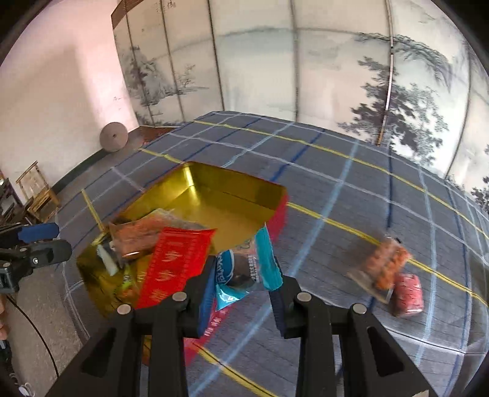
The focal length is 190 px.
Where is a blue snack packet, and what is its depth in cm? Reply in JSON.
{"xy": [247, 267], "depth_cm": 9.6}
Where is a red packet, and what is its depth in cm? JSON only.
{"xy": [179, 258], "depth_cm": 15.7}
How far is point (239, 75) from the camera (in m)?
0.917
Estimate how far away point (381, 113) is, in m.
0.610
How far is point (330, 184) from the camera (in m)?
0.295
